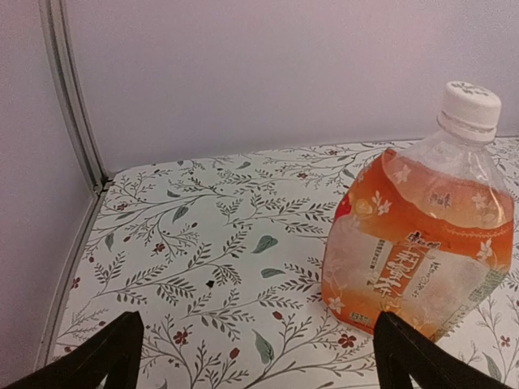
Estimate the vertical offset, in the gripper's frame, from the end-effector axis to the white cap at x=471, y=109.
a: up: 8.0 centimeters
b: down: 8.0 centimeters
a
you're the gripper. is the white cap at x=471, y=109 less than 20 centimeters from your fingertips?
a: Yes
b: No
a
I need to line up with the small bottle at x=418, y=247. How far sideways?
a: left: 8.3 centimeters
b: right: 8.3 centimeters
b
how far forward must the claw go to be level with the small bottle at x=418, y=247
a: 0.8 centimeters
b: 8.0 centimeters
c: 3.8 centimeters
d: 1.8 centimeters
c
